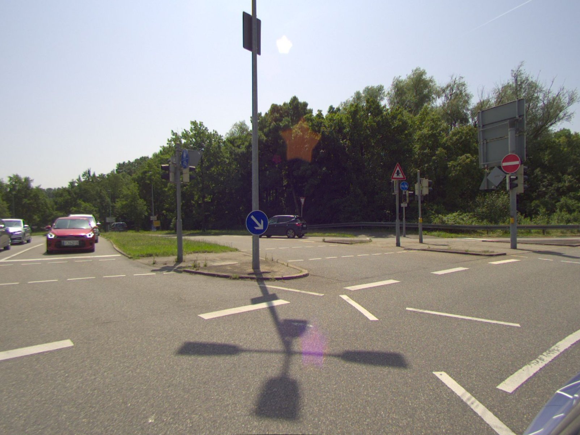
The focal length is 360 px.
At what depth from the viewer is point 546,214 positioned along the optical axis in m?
30.7

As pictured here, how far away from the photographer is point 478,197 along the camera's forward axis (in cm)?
3877

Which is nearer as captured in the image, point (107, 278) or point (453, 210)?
point (107, 278)

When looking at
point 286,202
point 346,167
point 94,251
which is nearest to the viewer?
point 94,251

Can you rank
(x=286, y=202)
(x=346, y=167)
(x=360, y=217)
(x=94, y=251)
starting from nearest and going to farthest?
1. (x=94, y=251)
2. (x=360, y=217)
3. (x=346, y=167)
4. (x=286, y=202)

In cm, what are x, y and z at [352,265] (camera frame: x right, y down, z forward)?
(166, 122, 965)

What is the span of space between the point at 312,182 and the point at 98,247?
19.3 meters

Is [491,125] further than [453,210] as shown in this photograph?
No

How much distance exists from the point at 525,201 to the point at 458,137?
13.8 m

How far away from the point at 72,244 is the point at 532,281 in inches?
593

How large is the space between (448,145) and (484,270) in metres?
25.2

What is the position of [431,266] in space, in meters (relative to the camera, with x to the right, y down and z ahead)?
(3.74, 1.24, 9.66)

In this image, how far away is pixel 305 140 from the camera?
34054mm

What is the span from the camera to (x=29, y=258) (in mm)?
12107

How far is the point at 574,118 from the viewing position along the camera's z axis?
4172 centimetres

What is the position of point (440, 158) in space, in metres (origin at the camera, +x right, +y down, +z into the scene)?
(12.74, -4.84, 30.88)

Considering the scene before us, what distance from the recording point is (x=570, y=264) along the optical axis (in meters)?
10.2

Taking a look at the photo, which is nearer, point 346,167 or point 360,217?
point 360,217

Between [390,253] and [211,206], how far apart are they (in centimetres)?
4145

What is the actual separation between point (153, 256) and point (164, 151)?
115ft

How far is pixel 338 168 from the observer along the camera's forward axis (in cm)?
3264

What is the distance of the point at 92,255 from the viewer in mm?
13123

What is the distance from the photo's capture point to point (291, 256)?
474 inches
